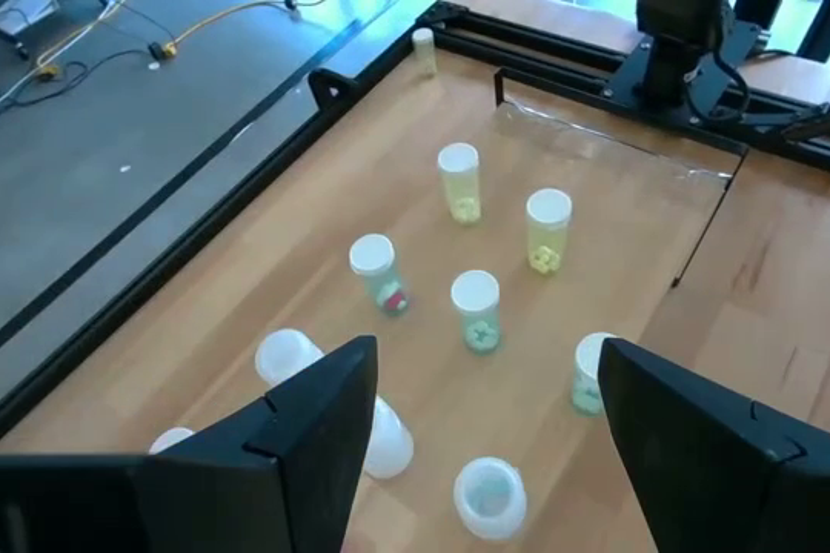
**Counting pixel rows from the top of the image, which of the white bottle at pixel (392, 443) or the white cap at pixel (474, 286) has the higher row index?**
The white bottle.

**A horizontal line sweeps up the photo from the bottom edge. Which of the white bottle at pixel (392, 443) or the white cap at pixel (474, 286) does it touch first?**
The white bottle.

